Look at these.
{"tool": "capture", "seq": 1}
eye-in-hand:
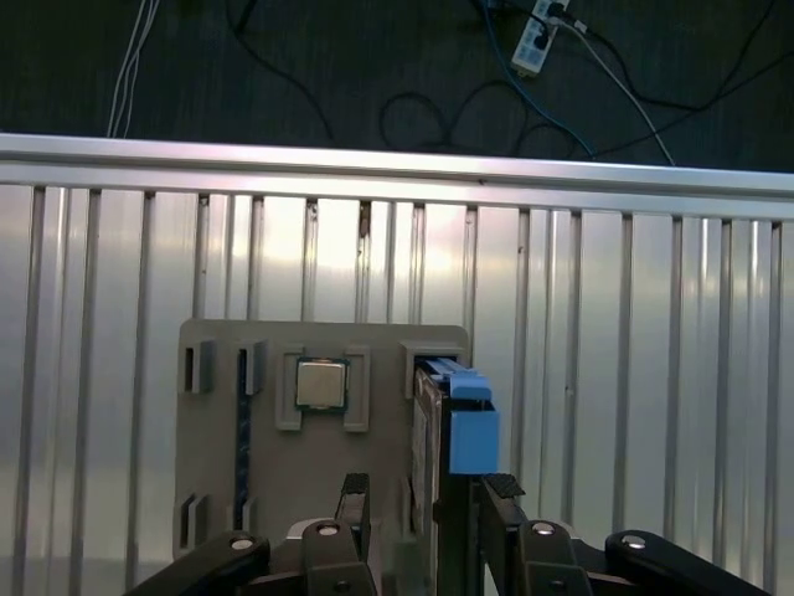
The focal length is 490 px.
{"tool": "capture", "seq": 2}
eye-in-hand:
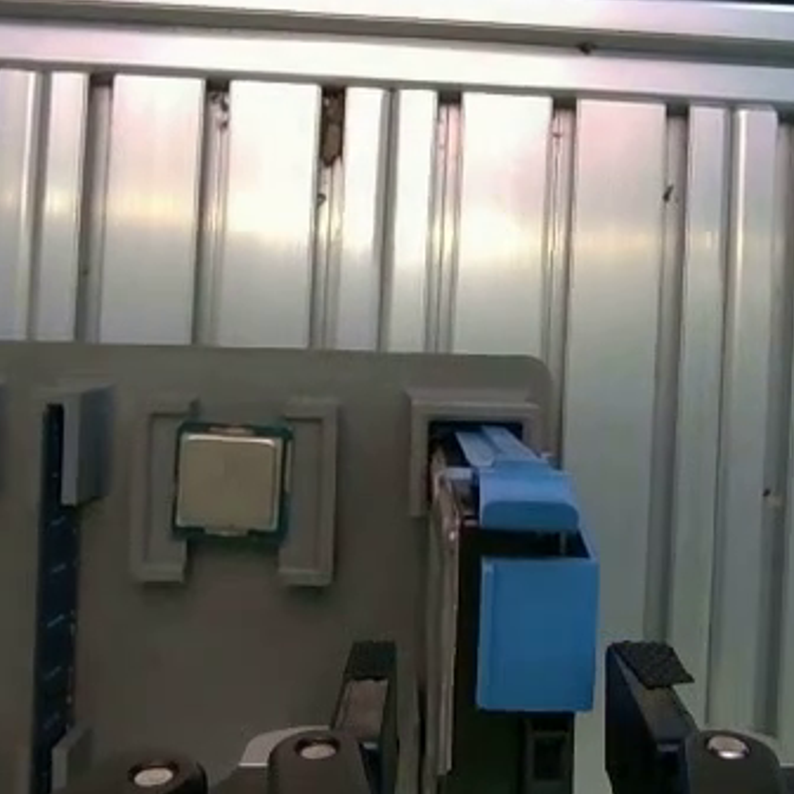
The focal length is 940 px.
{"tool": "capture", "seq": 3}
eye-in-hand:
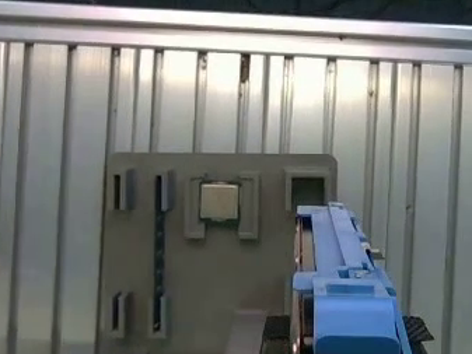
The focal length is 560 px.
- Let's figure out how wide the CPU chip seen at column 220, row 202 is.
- 34 millimeters
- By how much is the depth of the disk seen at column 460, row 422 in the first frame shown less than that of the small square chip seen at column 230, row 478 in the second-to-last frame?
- 93 millimeters
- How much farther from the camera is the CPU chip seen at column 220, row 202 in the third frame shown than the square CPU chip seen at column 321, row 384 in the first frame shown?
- 150 millimeters
